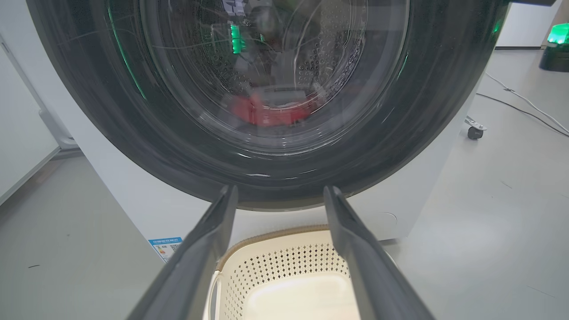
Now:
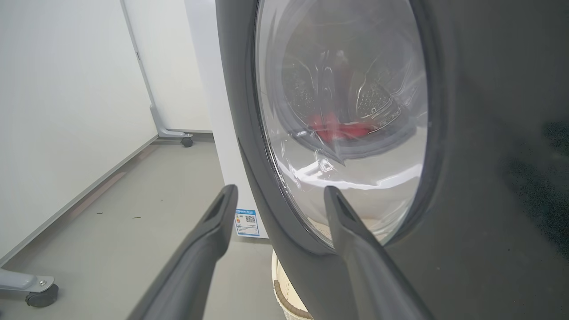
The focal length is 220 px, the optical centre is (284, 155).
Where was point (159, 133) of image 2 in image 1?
[60, 145]
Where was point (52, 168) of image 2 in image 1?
out of view
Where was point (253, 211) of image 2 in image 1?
[178, 238]
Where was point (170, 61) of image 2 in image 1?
hidden
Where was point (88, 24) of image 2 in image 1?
out of view
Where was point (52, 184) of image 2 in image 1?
out of view
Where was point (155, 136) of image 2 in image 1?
[57, 149]
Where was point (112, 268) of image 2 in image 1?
out of view
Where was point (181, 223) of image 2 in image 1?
[92, 264]
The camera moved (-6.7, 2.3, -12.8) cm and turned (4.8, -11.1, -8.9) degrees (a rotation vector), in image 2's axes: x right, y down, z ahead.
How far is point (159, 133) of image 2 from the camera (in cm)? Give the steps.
Match in image 1: (60, 145)
Lens distortion: too large to triangulate
Depth ≈ 122.5 cm
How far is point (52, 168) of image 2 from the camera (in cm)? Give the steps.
Match in image 1: out of view, so can't triangulate
Depth ≈ 76.2 cm
